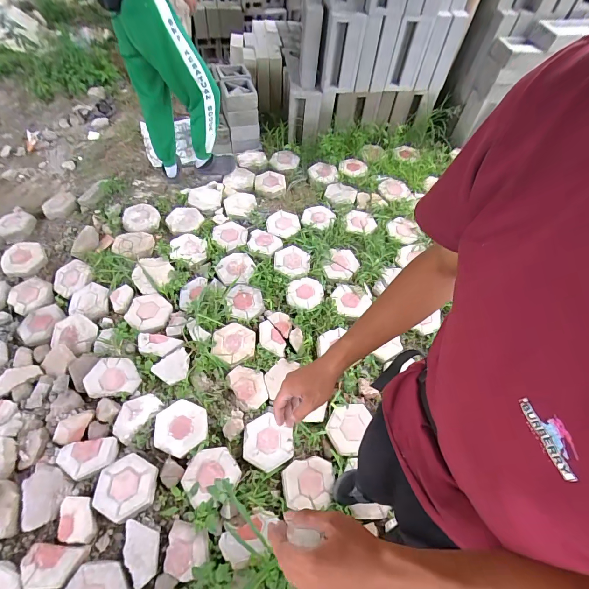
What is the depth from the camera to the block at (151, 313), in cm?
159.6
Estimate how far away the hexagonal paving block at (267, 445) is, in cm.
131.7
